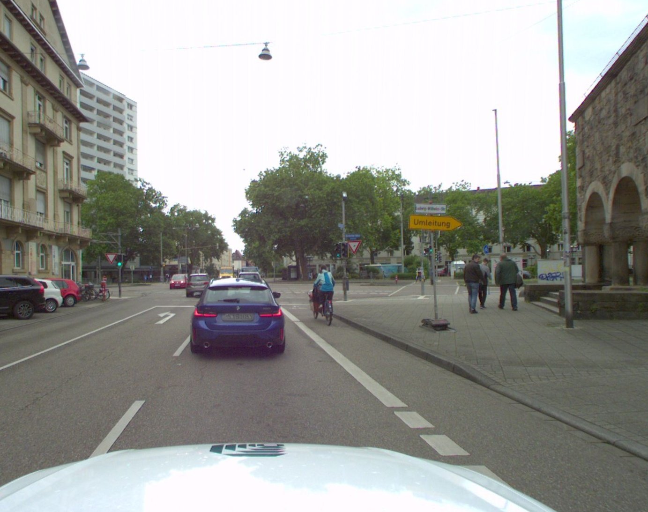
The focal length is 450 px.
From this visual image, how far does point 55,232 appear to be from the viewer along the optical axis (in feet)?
101

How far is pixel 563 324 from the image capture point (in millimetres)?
11382

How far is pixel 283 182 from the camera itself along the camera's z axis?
70.8m

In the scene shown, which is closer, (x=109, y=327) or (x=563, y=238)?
(x=563, y=238)

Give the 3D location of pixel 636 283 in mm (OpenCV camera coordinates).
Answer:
(8744, 804, 15036)

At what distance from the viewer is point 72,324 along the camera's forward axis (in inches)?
557

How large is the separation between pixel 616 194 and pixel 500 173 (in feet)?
20.0

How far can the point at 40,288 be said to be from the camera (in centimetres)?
1560

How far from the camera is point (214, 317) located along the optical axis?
302 inches

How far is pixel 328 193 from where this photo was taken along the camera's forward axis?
65.1 meters

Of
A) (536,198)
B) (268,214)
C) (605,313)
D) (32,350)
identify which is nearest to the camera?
(32,350)

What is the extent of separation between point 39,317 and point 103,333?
707 centimetres

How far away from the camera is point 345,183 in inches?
2595

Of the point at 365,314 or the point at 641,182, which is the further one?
the point at 365,314

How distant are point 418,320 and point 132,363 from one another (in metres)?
8.37

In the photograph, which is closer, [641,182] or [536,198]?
[641,182]

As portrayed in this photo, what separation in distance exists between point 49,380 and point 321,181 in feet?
208

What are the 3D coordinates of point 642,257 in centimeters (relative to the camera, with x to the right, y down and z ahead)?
(878, 9, 1491)

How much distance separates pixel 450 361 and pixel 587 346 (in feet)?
8.64

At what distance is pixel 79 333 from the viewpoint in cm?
1169

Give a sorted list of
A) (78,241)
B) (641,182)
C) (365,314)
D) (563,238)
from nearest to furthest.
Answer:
(563,238), (641,182), (365,314), (78,241)

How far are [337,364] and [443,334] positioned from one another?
11.7 feet

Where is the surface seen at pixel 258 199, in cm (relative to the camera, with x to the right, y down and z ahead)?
(-1014, -821, 6624)
